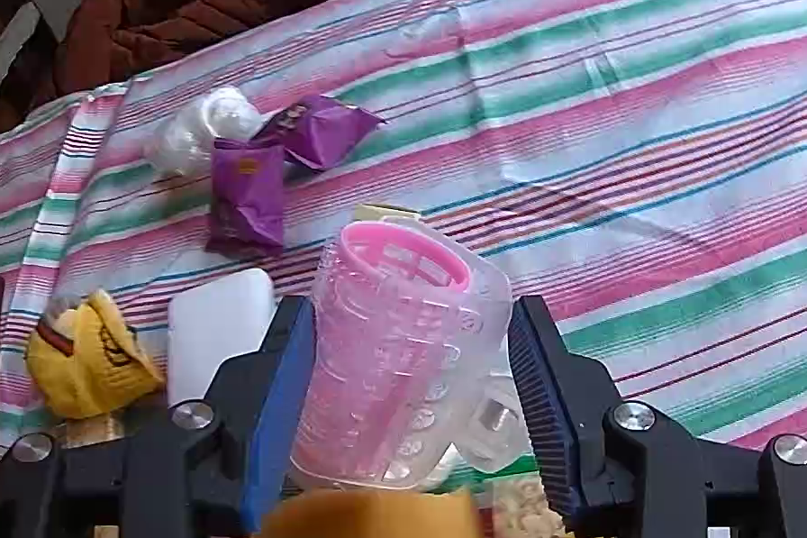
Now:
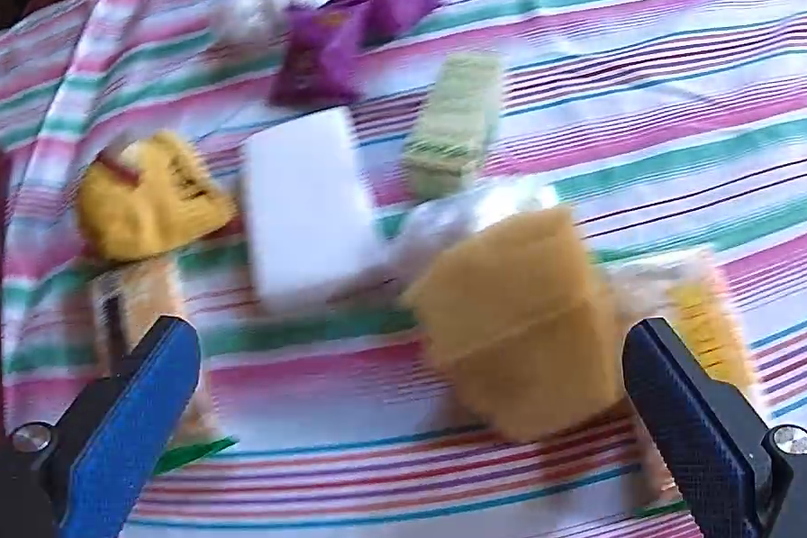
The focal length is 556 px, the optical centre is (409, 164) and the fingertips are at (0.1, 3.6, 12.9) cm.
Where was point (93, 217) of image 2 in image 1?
[39, 380]
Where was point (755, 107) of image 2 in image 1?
[741, 240]
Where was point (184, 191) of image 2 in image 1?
[114, 359]
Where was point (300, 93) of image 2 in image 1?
[230, 241]
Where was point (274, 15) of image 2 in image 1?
[209, 147]
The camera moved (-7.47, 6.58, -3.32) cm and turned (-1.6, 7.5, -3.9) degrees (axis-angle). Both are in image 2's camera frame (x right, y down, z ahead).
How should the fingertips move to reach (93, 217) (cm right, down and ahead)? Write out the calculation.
In image 1: (39, 380)
Lens distortion: too large to triangulate
Estimated depth ≈ 23.0 cm
Right of the camera ≈ -14.9 cm
Down from the camera ≈ 2.5 cm
Offset = (right, down, depth) - fingertips = (-14.9, 2.5, 23.0) - (0.1, 3.6, 12.9) = (-15.0, -1.1, 10.1) cm
Between the fingers? no
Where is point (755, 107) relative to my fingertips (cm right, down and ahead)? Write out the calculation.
In image 1: (741, 240)
Lens distortion: too large to triangulate
Estimated depth ≈ 25.6 cm
Right of the camera ≈ 18.6 cm
Down from the camera ≈ -3.1 cm
Offset = (right, down, depth) - fingertips = (18.6, -3.1, 25.6) - (0.1, 3.6, 12.9) = (18.5, -6.7, 12.7) cm
Between the fingers? no
